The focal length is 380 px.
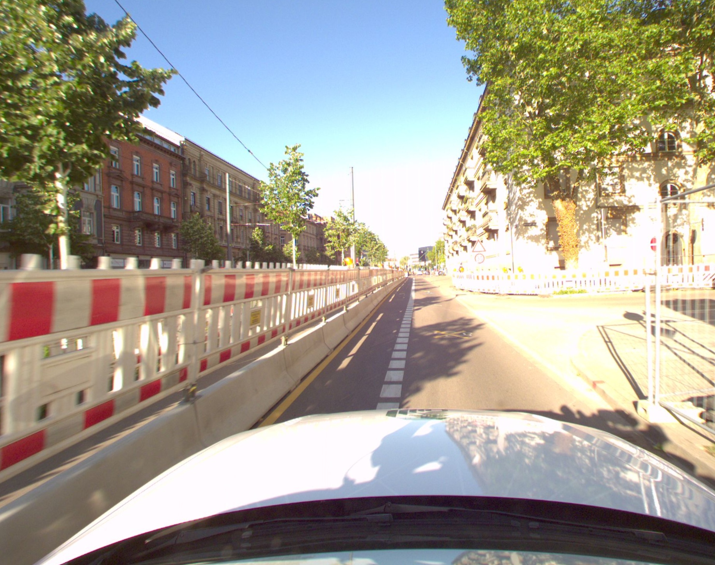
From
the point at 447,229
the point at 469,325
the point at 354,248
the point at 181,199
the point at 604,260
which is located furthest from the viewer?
the point at 447,229

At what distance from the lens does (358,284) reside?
11905mm

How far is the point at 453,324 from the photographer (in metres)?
10.2

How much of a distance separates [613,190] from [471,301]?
43.7 feet

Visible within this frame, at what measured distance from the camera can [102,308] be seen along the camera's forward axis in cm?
236

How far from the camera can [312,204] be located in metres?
16.2

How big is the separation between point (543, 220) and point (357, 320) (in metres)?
16.7

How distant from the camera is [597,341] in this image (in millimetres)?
6679

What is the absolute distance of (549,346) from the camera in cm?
668

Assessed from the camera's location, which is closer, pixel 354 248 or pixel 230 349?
pixel 230 349

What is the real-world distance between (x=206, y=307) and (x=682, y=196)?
13.3 ft

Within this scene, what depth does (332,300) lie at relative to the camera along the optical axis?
27.0 ft

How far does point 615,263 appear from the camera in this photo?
21.1 m

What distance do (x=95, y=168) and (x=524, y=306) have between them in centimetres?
1214

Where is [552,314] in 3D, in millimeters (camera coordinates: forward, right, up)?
(10476, 5799, -933)

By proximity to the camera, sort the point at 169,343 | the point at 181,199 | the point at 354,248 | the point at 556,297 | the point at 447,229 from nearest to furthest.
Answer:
1. the point at 169,343
2. the point at 556,297
3. the point at 354,248
4. the point at 181,199
5. the point at 447,229

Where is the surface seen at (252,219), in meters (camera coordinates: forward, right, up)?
(71.04, -18.16, 11.35)

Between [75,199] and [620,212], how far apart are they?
27.9 m

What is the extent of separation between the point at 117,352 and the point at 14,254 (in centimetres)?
3303

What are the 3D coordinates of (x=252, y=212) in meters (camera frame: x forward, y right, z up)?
(71.04, -18.21, 12.49)

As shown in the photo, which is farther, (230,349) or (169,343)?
(230,349)

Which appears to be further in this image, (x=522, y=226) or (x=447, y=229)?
(x=447, y=229)

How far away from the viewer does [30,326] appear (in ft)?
6.53
